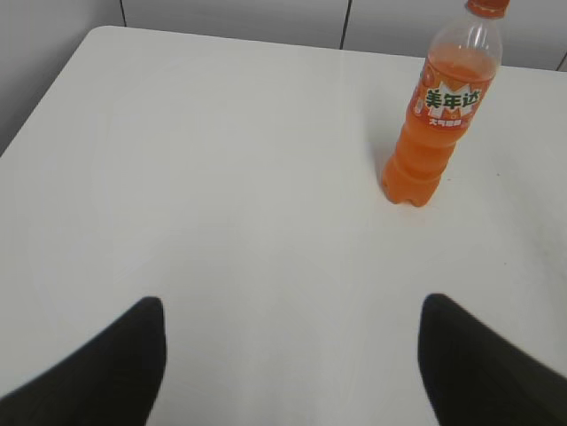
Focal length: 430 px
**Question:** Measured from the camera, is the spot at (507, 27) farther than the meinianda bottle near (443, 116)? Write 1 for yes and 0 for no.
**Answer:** 1

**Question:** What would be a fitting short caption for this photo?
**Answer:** Orange soda bottle on a white table

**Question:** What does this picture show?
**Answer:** A plastic bottle of orange drink with Chinese writing on its label stands on a plain white surface, with two dark, blurry gripper fingers at the bottom edge.

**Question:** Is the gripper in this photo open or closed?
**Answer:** Open

